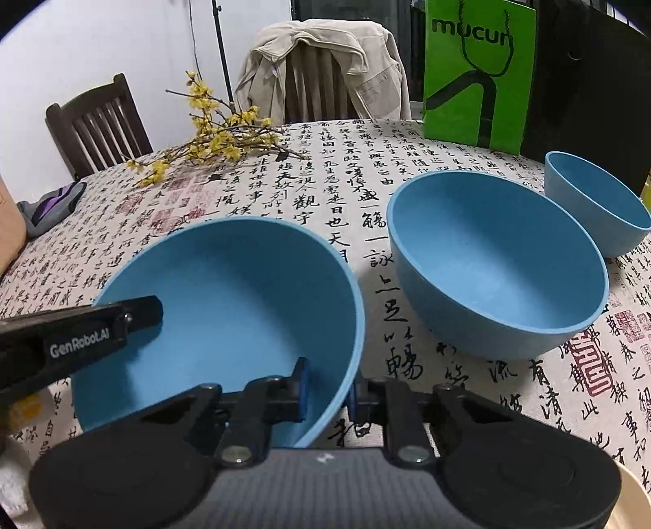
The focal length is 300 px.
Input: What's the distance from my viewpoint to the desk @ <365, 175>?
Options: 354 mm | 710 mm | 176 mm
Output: 354 mm
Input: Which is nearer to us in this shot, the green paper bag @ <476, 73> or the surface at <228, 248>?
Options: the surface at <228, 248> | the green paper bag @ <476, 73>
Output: the surface at <228, 248>
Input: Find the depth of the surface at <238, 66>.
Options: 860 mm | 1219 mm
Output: 1219 mm
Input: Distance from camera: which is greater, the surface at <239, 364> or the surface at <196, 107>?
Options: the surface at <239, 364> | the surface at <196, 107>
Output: the surface at <196, 107>
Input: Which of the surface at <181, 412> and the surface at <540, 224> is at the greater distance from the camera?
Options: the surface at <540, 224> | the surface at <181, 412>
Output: the surface at <540, 224>
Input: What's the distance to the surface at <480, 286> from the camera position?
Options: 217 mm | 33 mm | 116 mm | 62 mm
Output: 217 mm
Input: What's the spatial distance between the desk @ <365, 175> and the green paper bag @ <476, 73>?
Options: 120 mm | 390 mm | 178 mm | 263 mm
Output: 263 mm
